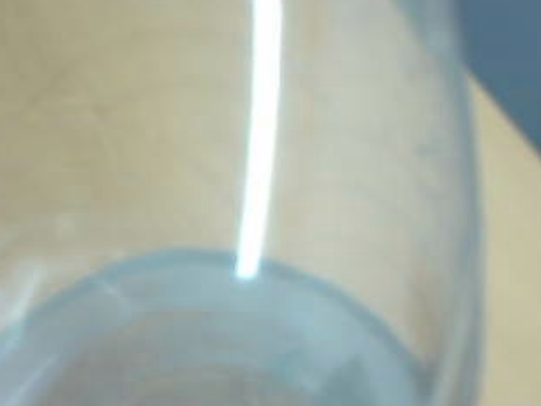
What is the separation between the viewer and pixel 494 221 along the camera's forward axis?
0.485 meters

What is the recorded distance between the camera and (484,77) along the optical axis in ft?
6.202

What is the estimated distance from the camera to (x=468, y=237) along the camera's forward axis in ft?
1.511

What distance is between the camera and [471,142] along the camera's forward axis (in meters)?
0.537
